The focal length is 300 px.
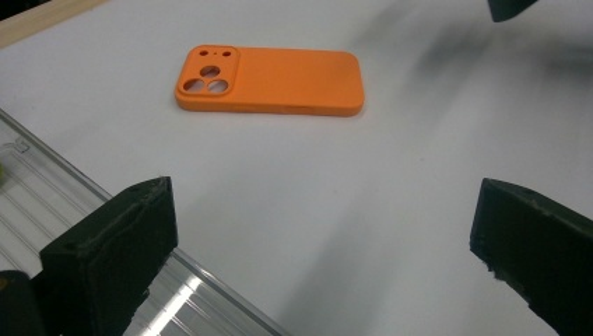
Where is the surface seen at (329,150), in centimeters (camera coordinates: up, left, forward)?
(1.3, -2.4, 22.7)

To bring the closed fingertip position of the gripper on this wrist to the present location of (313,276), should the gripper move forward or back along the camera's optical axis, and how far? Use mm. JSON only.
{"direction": "forward", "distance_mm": 61}

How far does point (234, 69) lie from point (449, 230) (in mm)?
206

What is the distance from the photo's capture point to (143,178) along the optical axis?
206 millimetres

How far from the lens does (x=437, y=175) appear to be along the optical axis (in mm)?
219

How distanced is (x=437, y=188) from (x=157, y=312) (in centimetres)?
19.1

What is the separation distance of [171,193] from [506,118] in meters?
0.280

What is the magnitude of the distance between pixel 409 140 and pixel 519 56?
0.599 ft

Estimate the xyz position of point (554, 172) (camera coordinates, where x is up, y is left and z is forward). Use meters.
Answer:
(-0.003, -0.193, 0.226)

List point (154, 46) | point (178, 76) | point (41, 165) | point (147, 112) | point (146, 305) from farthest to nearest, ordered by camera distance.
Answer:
point (154, 46) → point (178, 76) → point (147, 112) → point (41, 165) → point (146, 305)

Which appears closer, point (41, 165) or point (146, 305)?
point (146, 305)

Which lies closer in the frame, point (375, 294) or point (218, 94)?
point (375, 294)

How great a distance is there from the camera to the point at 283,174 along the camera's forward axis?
21.3cm

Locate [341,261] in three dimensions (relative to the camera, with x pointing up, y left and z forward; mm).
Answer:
(-55, -27, 180)

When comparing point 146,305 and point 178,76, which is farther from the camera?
point 178,76

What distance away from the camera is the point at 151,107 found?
0.804ft

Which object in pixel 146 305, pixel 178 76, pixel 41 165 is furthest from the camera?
pixel 178 76

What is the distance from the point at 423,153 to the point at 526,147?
8.7cm

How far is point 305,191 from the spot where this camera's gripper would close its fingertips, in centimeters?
9.3

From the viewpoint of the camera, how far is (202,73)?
0.839 ft

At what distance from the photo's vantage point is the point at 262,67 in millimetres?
264

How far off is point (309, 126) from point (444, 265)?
133mm

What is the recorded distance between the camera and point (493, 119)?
25.4 cm

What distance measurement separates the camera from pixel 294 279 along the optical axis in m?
0.172

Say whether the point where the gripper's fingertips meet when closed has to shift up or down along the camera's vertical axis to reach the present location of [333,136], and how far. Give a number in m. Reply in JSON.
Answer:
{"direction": "up", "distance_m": 0.032}

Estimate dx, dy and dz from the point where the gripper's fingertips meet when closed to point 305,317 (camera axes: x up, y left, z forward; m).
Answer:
(-0.072, 0.005, 0.048)

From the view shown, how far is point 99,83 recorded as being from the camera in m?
0.259
